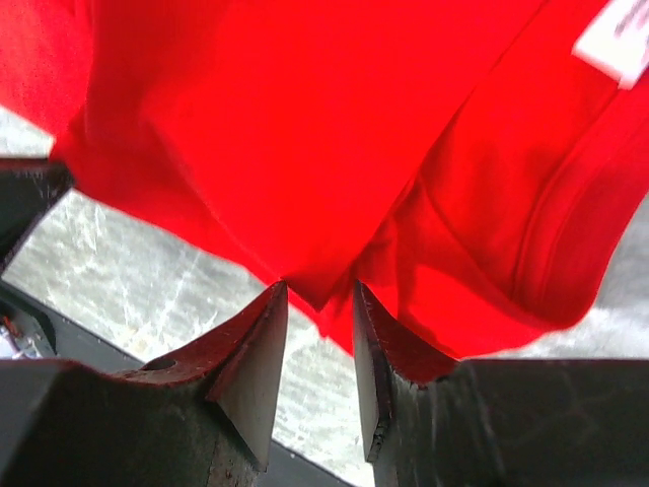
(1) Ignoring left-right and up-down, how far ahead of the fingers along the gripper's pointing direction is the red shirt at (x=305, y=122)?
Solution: approximately 4 centimetres
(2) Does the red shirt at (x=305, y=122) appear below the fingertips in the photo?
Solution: no
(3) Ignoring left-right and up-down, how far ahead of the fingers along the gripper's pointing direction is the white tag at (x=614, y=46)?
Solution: approximately 1 centimetre
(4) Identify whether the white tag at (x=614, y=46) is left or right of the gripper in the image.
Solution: right
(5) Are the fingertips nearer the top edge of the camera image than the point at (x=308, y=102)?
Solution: no
